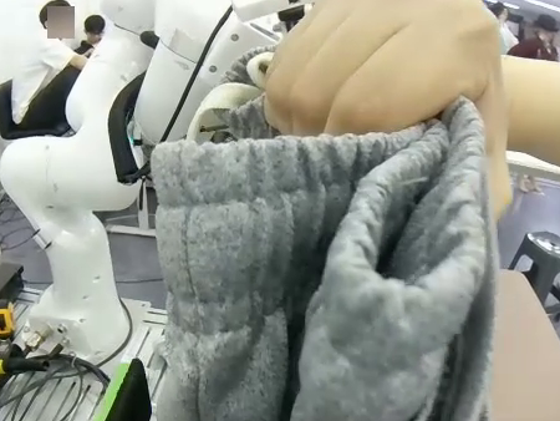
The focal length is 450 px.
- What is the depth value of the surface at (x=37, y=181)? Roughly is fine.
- Estimated at 23 inches.
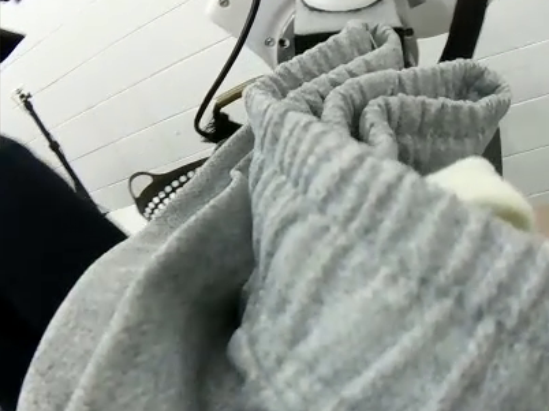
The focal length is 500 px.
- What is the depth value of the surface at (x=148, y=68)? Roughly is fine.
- Estimated at 75 inches.
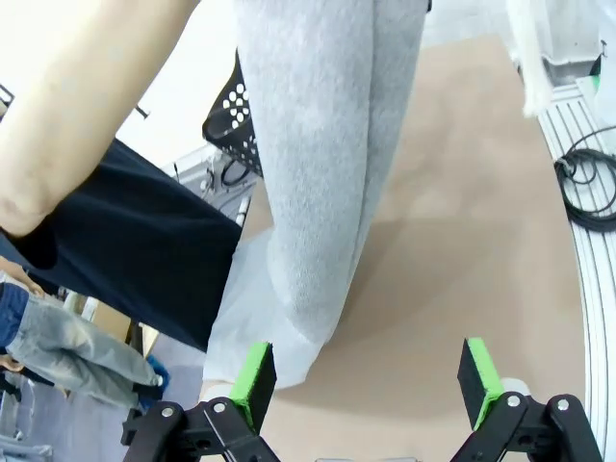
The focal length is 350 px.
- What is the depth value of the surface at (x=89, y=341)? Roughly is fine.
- Estimated at 63 inches.
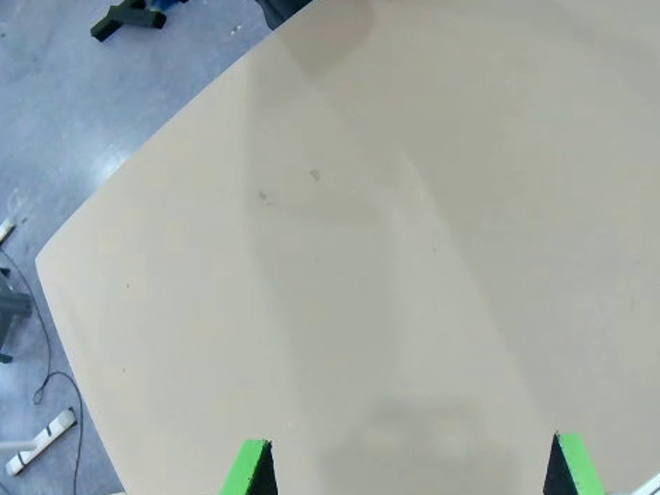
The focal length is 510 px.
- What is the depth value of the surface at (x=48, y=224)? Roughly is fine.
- Estimated at 74 inches.
